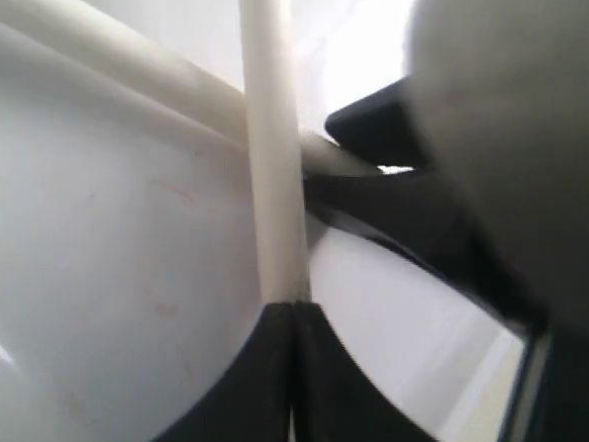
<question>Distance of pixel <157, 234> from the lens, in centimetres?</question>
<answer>Around 13.6 cm.</answer>
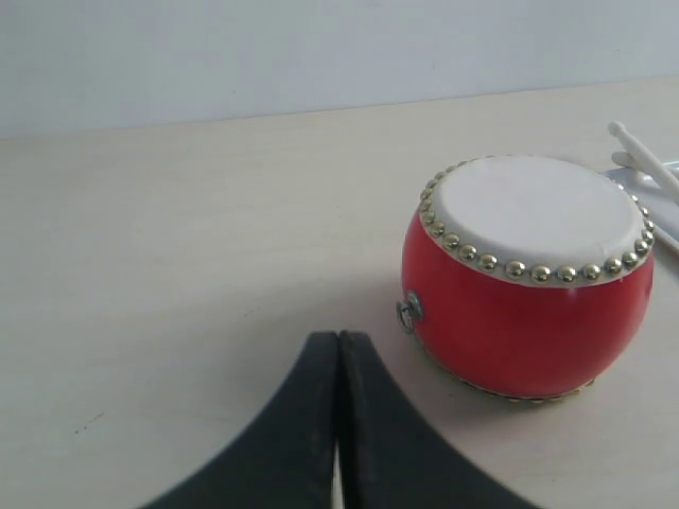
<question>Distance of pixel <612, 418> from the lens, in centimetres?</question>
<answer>Around 30.7 cm.</answer>
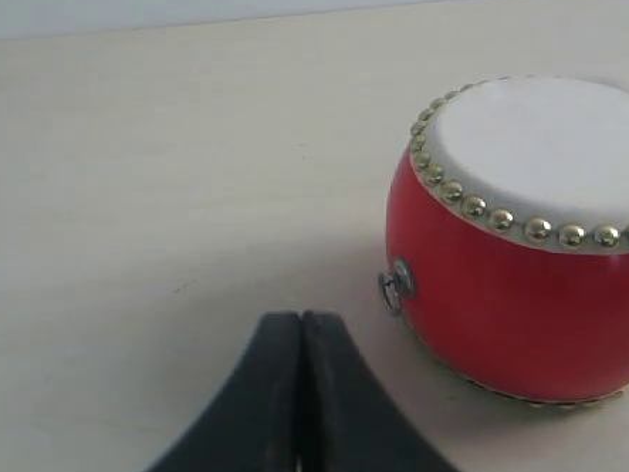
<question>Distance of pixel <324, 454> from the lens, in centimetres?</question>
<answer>Around 8.1 cm.</answer>
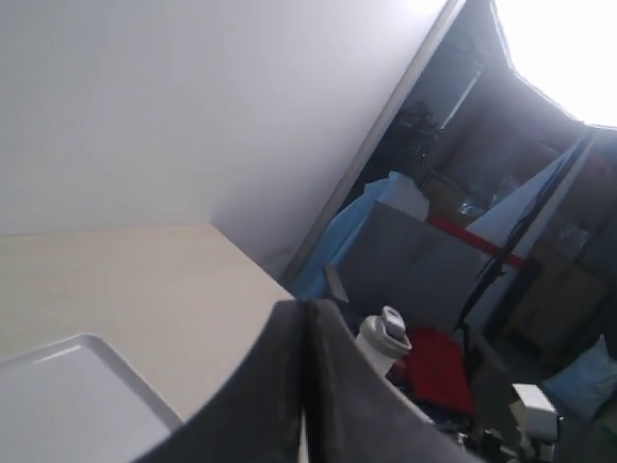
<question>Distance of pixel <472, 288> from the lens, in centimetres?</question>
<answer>Around 202.3 cm.</answer>
